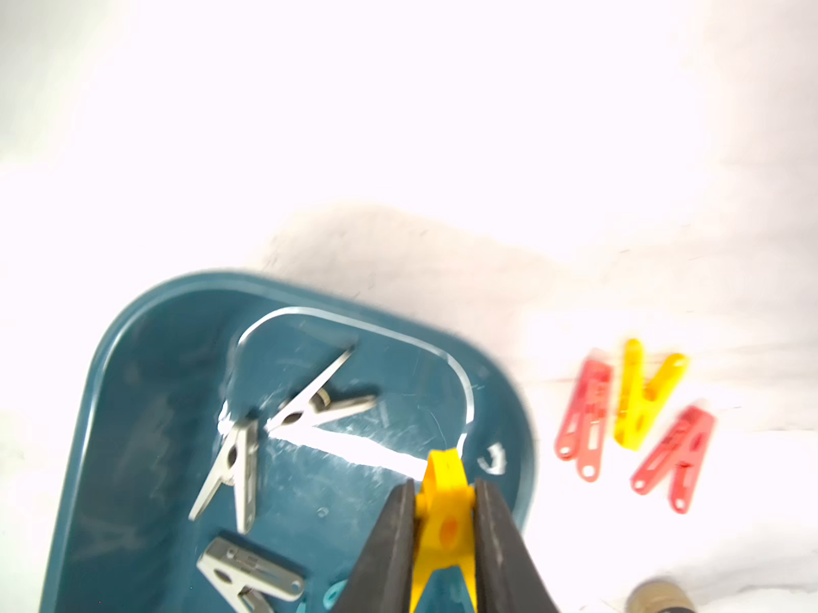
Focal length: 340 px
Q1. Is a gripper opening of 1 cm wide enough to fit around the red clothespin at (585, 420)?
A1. no

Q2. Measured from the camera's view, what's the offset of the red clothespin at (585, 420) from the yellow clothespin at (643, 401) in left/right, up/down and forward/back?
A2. left: 2.7 cm; down: 1.2 cm; forward: 1.0 cm

